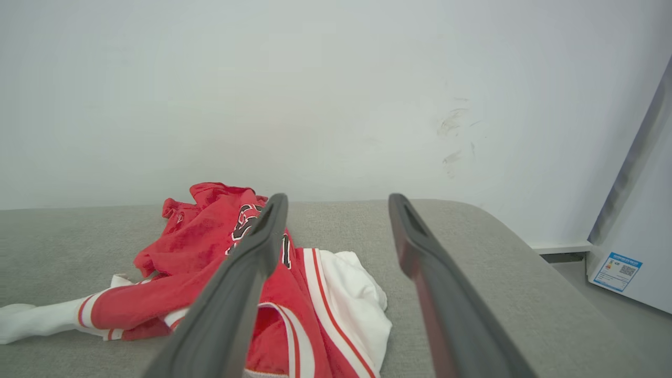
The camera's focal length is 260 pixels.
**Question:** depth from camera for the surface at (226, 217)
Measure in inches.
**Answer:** 15.6 in or so.

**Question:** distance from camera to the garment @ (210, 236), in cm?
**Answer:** 34.8 cm or so.

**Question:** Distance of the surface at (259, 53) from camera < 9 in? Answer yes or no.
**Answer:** no

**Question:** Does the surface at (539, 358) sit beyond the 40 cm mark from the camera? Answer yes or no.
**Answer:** no

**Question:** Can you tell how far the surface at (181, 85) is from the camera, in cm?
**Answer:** I'd estimate 55.8 cm.

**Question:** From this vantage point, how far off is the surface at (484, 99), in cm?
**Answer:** Depth: 60.2 cm.

